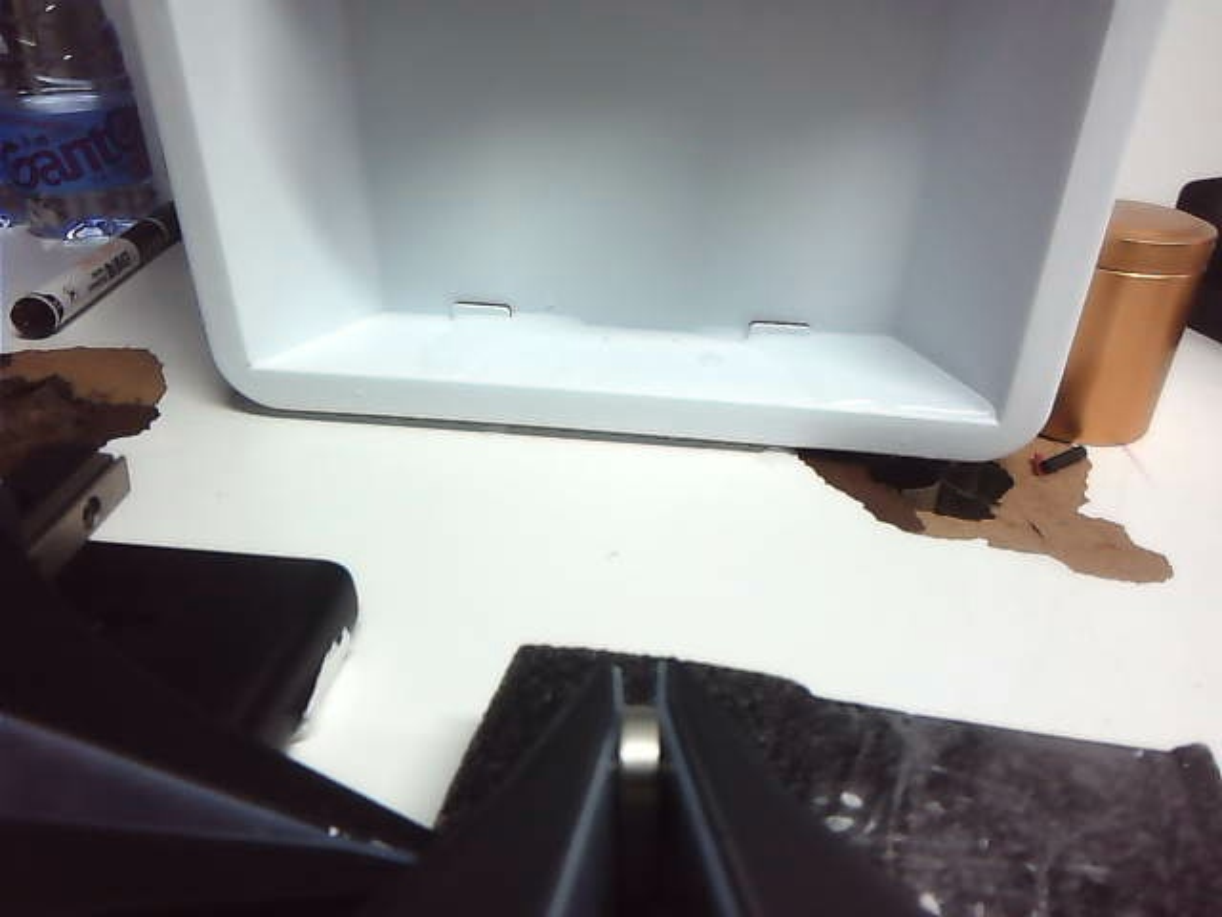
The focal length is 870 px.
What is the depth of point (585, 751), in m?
0.08
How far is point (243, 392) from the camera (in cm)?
27.4
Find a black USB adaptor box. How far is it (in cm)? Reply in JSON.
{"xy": [210, 621], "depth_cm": 16.8}
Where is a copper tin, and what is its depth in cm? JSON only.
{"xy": [1127, 323], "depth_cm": 24.0}
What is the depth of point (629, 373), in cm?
26.7
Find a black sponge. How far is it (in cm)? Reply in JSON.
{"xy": [917, 782], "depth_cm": 11.6}
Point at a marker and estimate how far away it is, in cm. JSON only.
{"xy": [86, 279], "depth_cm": 36.4}
